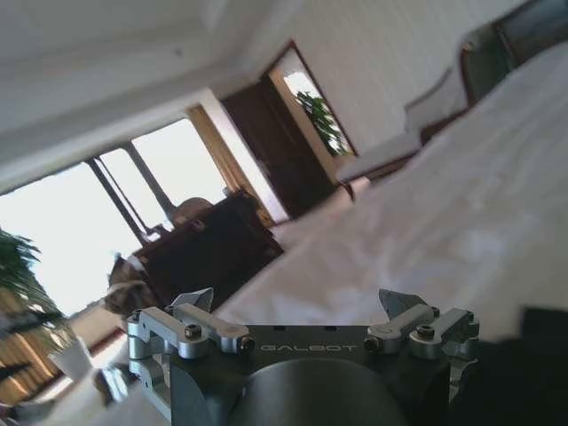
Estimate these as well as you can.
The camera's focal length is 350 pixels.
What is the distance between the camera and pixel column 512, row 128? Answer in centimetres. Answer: Estimated at 58.9 cm.
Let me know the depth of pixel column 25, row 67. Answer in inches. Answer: About 109.0 in.
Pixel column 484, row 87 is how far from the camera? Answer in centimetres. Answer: Around 254.9 cm.
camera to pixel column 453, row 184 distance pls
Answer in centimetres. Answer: 51.1 cm.
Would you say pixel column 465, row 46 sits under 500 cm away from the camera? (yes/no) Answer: Yes.
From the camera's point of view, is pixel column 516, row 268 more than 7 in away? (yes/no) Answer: Yes.
